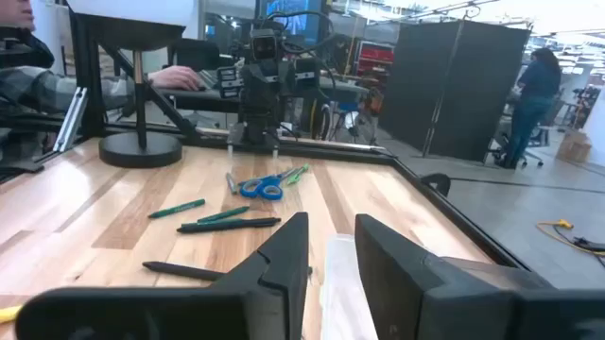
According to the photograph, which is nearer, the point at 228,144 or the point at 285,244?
the point at 285,244

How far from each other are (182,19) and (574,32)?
5644 mm

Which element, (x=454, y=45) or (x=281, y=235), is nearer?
(x=281, y=235)

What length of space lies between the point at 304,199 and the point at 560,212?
367.6cm

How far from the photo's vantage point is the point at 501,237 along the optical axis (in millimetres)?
2424

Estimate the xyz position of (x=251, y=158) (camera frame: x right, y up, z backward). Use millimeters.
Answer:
(-117, 32, -704)

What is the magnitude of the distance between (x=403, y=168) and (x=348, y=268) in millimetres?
449

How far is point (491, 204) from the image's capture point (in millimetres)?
3045

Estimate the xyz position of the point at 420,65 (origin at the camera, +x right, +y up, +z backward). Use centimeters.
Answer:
(159.5, 145.3, -415.0)

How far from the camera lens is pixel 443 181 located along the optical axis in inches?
26.78

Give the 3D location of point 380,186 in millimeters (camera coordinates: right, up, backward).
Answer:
(166, -30, -657)

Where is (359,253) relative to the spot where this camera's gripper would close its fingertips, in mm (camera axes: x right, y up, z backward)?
(8, -7, 11)

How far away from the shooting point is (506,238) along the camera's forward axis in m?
2.42

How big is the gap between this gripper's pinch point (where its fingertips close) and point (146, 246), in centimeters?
32.9

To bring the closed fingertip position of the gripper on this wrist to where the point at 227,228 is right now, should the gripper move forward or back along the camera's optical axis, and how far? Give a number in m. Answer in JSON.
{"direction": "forward", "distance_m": 0.313}

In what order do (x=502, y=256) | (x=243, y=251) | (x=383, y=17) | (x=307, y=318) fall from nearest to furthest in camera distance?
(x=307, y=318), (x=243, y=251), (x=502, y=256), (x=383, y=17)

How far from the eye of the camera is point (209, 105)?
1.04 meters

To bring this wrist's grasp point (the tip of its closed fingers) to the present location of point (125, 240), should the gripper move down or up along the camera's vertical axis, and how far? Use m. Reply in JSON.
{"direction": "down", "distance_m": 0.064}

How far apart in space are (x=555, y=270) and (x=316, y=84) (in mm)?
2418

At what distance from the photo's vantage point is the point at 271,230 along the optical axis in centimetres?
43.6

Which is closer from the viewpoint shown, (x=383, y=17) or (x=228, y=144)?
(x=228, y=144)

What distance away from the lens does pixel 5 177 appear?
1.529 feet

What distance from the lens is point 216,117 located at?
3.507 ft

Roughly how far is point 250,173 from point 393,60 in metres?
4.65

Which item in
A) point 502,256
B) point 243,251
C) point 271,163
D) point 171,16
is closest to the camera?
point 243,251

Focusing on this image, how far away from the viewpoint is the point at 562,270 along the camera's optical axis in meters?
2.09

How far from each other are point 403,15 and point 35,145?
4.84 metres
